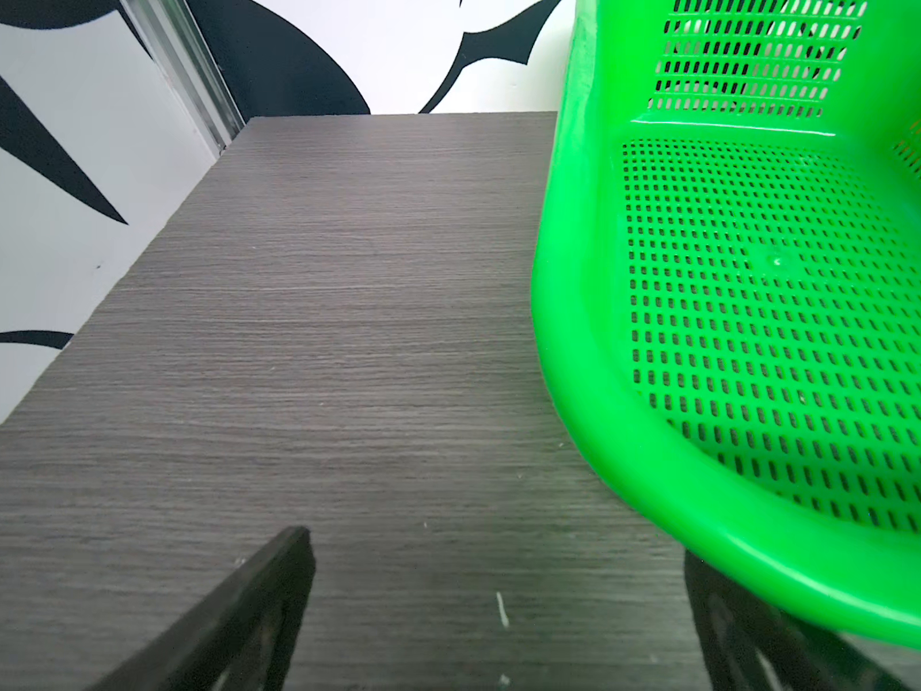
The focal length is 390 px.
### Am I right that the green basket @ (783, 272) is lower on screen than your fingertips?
no

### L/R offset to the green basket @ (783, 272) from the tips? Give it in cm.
right 17

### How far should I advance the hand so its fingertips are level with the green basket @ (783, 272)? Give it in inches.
6

